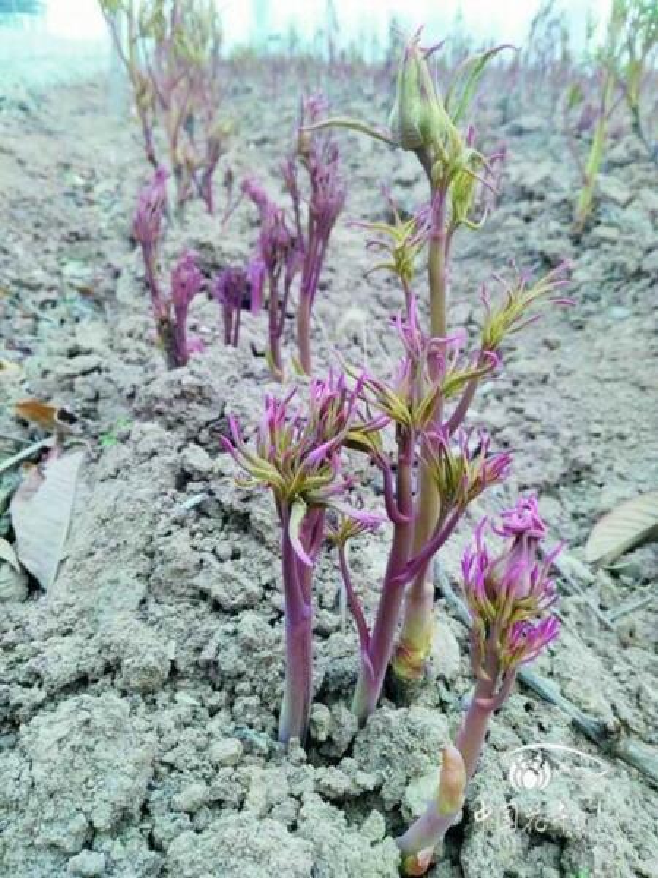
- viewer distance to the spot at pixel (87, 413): 648 millimeters
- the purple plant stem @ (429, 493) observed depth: 398 millimeters
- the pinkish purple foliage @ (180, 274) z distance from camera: 636 millimeters
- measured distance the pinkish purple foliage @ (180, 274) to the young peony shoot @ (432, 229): 267 millimeters
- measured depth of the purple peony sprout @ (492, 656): 343 millimeters
